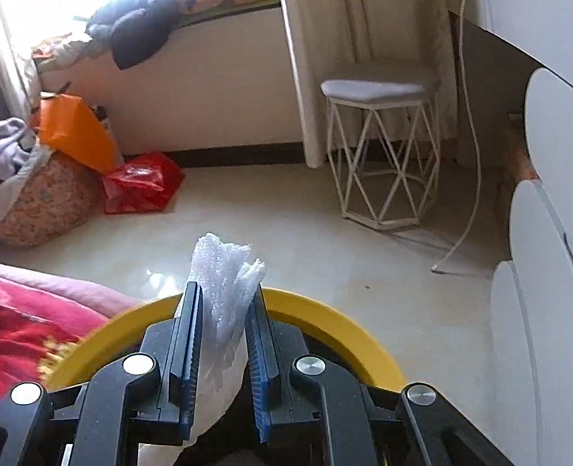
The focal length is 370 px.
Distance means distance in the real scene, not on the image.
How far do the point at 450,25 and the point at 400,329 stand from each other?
91.5 centimetres

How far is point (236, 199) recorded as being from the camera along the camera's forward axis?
139.5 cm

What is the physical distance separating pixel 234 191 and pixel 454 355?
1.024m

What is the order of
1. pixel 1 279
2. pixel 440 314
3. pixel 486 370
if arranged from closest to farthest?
1. pixel 1 279
2. pixel 486 370
3. pixel 440 314

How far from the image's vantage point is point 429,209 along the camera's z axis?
1131 millimetres

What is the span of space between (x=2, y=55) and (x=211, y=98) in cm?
112.9

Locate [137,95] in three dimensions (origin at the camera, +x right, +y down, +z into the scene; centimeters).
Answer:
(-65.0, -60.9, 143.9)

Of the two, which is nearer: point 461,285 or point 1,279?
point 1,279

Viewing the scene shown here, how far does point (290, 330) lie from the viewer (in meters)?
0.096

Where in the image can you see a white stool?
(381, 148)

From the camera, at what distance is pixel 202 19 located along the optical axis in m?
1.164

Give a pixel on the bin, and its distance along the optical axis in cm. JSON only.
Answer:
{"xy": [336, 326], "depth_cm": 25.6}

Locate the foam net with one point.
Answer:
(223, 291)

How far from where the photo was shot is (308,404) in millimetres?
71

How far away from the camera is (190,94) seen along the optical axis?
1398mm

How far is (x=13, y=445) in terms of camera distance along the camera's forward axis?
44mm

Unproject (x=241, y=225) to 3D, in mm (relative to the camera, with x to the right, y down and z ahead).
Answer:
(-155, -27, 1260)

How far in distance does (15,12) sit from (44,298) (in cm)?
185.8

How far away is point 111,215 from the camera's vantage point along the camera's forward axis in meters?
1.443

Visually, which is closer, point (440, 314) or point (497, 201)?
point (440, 314)
